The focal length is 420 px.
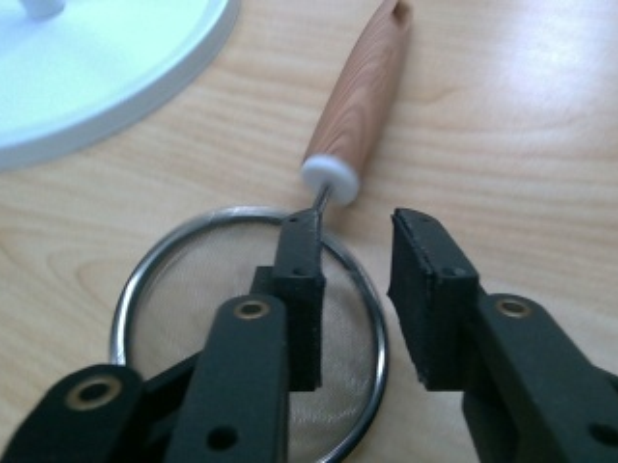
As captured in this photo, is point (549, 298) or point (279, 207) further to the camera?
point (279, 207)

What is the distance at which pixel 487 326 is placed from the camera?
6.6cm

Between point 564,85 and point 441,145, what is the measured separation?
62 millimetres

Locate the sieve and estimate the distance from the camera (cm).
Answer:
[192, 298], 14.5 cm

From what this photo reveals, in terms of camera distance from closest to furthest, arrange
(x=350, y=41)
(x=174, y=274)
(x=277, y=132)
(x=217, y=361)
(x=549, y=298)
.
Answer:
(x=217, y=361)
(x=549, y=298)
(x=174, y=274)
(x=277, y=132)
(x=350, y=41)

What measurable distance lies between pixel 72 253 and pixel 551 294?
0.168 metres

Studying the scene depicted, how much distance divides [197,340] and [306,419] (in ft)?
0.142

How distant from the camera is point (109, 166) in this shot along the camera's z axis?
0.183 m

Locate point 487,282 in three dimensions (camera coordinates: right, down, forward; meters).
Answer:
(0.057, 0.016, 0.131)

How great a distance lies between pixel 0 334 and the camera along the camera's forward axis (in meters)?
0.149

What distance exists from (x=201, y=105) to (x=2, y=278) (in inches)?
4.12

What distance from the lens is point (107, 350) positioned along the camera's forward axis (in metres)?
0.140

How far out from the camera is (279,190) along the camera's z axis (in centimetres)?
16.2

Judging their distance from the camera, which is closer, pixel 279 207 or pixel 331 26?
pixel 279 207

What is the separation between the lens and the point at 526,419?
0.052m

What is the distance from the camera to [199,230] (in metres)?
0.158

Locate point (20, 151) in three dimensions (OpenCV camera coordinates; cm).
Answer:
(-12.2, -3.4, 18.5)

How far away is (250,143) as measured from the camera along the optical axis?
17.7 cm
